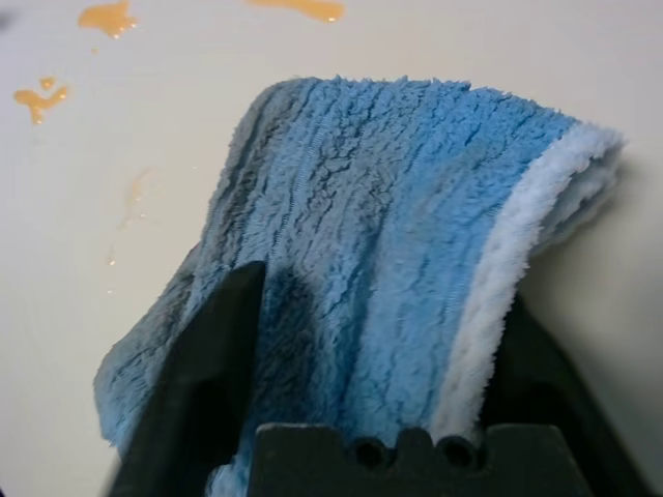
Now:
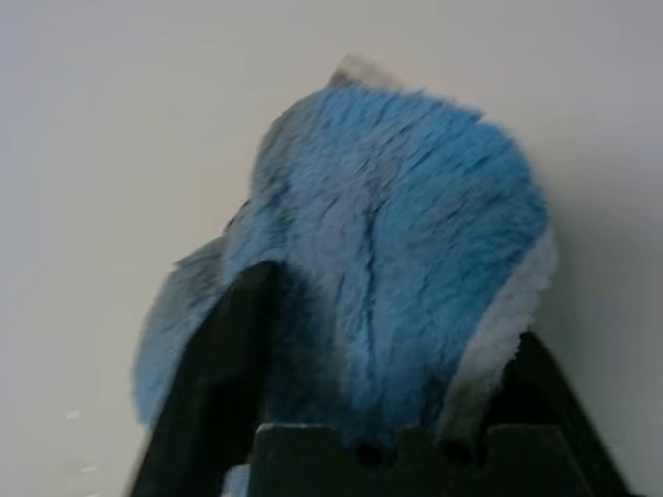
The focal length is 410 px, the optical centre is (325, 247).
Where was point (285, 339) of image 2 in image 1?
moved
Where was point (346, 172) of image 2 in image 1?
moved
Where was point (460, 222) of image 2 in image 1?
moved
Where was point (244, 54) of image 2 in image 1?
out of view
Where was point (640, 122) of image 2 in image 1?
out of view
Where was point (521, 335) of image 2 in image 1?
on the gripper
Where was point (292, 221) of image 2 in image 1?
moved
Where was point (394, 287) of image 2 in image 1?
moved
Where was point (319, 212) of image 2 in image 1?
moved
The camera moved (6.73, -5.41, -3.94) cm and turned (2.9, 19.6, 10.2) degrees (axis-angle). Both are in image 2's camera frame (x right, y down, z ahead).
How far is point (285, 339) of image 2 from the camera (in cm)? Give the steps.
Same point in image 1: it moved, so can't triangulate
Estimated depth: about 10.8 cm
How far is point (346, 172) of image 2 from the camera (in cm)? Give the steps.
Same point in image 1: it moved, so can't triangulate
Estimated depth: about 11.1 cm
